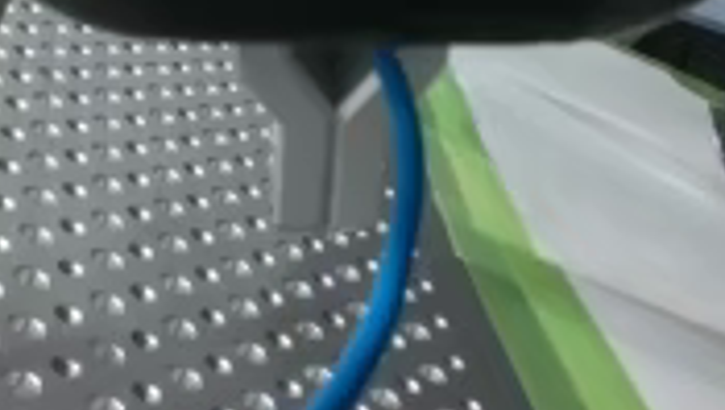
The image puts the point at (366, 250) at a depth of 41.1 cm.
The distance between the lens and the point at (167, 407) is 28.7 cm.
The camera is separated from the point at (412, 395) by 34.8 cm.
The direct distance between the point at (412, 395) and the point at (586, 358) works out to 9.8 cm.
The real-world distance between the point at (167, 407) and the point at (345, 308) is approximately 9.2 cm.
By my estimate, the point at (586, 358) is 42.6 cm from the camera.
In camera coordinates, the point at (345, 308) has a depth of 36.9 cm.
